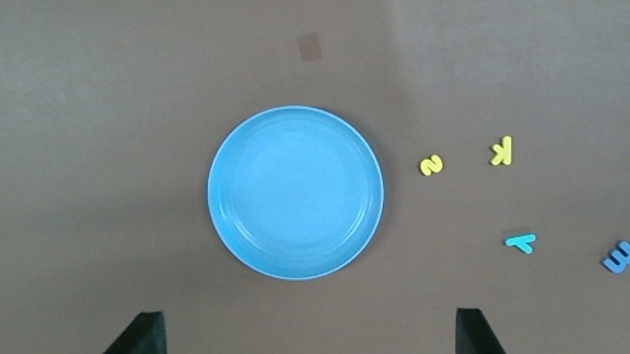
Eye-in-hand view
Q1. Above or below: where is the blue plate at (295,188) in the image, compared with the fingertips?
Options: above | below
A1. above

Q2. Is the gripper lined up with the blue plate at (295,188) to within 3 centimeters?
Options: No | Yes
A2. No

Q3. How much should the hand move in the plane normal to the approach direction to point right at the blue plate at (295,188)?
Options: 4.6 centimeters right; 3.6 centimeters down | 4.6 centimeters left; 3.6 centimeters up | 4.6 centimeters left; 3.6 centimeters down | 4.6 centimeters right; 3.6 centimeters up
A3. 4.6 centimeters left; 3.6 centimeters down

